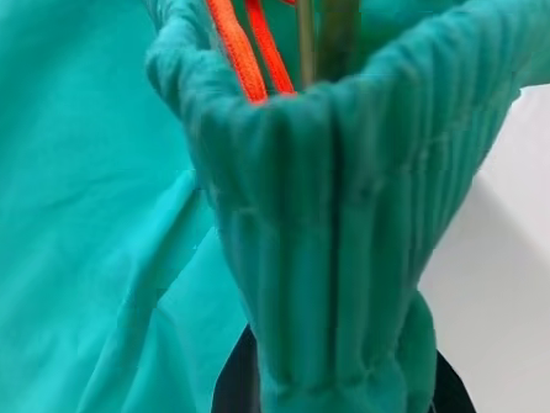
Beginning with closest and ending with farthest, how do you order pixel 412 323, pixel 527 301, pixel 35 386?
1. pixel 412 323
2. pixel 35 386
3. pixel 527 301

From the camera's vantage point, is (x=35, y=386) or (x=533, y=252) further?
(x=533, y=252)

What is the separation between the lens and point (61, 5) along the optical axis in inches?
6.93

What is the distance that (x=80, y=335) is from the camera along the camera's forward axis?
143 millimetres

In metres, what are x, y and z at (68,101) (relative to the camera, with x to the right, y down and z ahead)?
(-0.072, -0.036, 0.169)

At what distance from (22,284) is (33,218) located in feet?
0.072

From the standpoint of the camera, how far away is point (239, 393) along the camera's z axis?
0.211 ft

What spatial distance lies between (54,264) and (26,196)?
0.026 m

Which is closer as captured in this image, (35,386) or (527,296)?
(35,386)

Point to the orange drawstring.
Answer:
[225, 15]

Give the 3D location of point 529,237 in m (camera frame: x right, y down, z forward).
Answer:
(0.106, 0.013, 0.202)

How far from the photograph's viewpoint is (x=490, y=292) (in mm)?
191

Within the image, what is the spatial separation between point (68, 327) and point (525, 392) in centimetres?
16.6

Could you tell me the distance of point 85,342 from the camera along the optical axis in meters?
0.142

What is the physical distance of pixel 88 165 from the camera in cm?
16.3

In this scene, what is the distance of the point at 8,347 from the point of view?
14.5 cm

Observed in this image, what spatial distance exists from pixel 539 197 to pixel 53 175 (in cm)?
19.4

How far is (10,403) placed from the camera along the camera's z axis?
0.136 m
